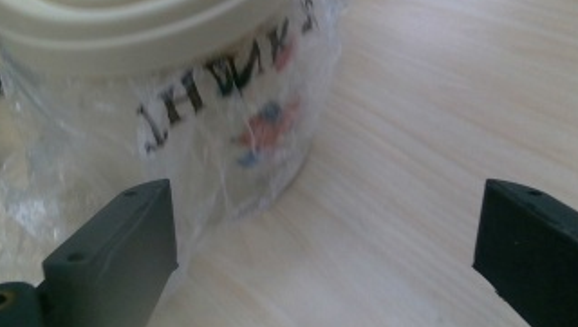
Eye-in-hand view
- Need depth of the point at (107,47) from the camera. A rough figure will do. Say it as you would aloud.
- Fourteen centimetres
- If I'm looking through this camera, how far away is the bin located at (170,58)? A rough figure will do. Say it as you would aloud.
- Fourteen centimetres
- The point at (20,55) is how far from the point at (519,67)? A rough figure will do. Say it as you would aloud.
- Thirty-one centimetres
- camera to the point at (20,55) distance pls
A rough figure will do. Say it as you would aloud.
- Fifteen centimetres
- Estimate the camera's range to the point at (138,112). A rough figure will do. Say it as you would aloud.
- Fifteen centimetres
